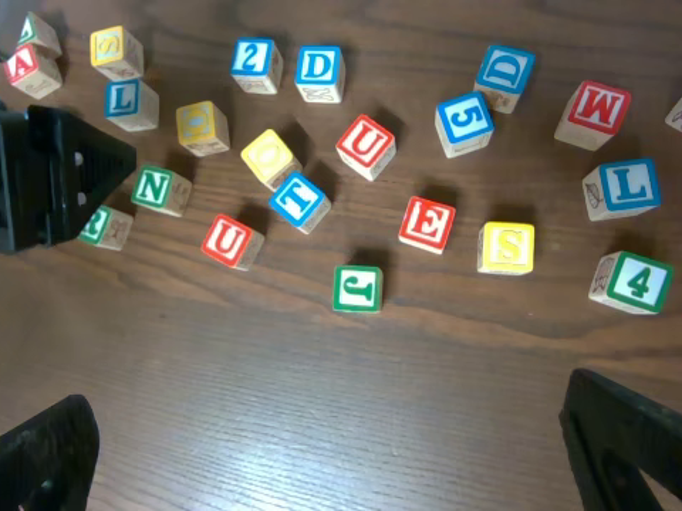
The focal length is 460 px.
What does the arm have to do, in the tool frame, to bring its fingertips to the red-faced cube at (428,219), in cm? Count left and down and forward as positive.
(-7.3, 3.4, 21.2)
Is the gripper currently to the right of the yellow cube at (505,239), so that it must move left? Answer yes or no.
No
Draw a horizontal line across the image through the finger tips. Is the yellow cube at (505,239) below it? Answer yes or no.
No
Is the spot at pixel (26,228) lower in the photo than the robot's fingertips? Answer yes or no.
No
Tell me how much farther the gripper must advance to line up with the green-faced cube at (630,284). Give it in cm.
16.8
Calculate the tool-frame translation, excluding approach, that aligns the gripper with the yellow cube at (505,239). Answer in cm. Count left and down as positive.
(-11.8, 4.1)
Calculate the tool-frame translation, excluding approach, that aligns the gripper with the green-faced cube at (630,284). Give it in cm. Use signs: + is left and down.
(-18.6, 5.8)
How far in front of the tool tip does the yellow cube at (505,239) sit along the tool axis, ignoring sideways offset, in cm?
19.6
